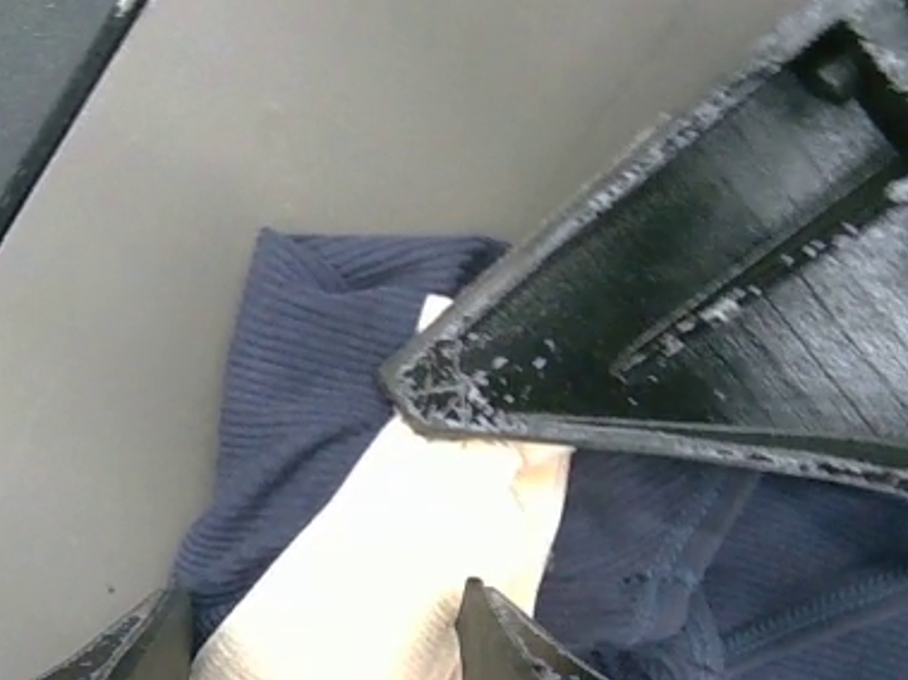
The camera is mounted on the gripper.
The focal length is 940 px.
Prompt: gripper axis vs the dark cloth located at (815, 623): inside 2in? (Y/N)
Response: N

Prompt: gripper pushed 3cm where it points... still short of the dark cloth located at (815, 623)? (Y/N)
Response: N

